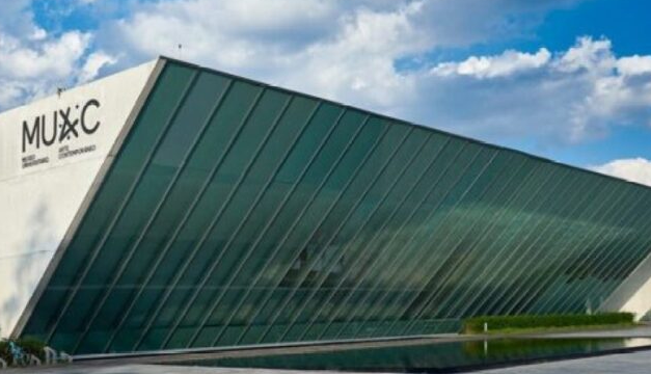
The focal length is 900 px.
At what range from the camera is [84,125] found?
77.0ft

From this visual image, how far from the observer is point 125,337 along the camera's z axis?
26064mm

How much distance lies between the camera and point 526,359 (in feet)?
67.2

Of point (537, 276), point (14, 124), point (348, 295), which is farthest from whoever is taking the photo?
point (537, 276)

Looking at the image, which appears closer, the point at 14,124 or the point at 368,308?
the point at 14,124

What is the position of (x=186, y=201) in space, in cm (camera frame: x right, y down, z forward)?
(-380, 38, 2460)

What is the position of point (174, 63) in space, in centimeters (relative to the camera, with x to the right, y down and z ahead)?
(-365, -299, 2191)

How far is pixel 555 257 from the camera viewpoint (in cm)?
4058

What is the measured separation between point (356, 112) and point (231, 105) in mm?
4895

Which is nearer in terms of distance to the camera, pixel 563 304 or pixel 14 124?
pixel 14 124

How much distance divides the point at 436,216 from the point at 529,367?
14.0m

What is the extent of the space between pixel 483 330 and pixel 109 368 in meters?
20.9

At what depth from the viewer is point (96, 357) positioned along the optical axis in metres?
25.3

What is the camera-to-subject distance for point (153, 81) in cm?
2182

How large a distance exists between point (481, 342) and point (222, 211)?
1197 centimetres

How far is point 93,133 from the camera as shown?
75.9 feet

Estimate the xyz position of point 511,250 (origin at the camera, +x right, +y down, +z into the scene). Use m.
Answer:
(7.84, 2.69, 37.64)

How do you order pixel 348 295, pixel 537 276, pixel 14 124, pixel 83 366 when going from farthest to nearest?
pixel 537 276, pixel 348 295, pixel 14 124, pixel 83 366

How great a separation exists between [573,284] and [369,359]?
22412mm

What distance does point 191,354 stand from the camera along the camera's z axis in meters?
26.8

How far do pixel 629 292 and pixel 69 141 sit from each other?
1450 inches

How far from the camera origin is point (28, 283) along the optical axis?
24.2 metres

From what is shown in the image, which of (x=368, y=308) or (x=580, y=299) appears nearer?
(x=368, y=308)
